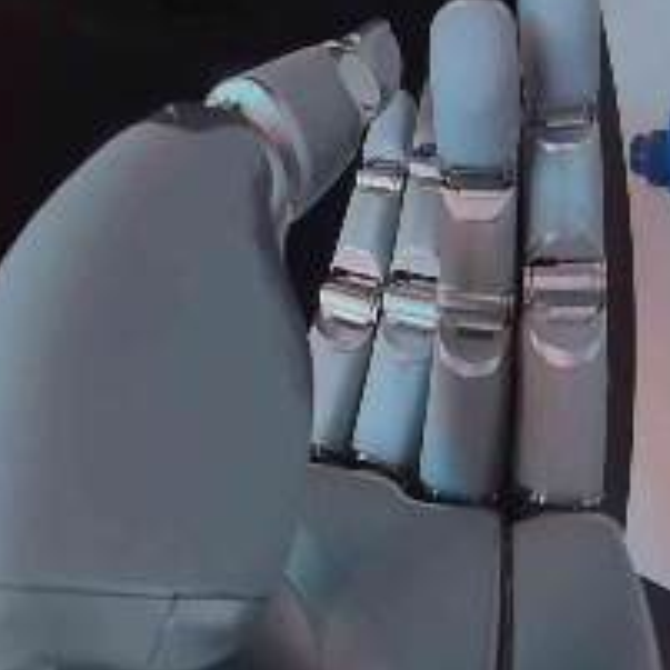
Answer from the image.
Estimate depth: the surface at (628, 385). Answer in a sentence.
The surface at (628, 385) sits 23.6 cm from the camera.
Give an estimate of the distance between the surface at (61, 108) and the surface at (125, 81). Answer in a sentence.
As the crow flies, the surface at (61, 108) to the surface at (125, 81) is 14.7 cm.
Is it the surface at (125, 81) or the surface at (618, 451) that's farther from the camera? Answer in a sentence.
Of the two, the surface at (125, 81) and the surface at (618, 451), the farther is the surface at (125, 81).
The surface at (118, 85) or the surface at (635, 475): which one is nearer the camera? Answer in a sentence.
Of the surface at (118, 85) and the surface at (635, 475), the shallower in depth is the surface at (635, 475).
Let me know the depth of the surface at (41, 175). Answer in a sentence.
The distance between the lens and the surface at (41, 175) is 72.5 cm.
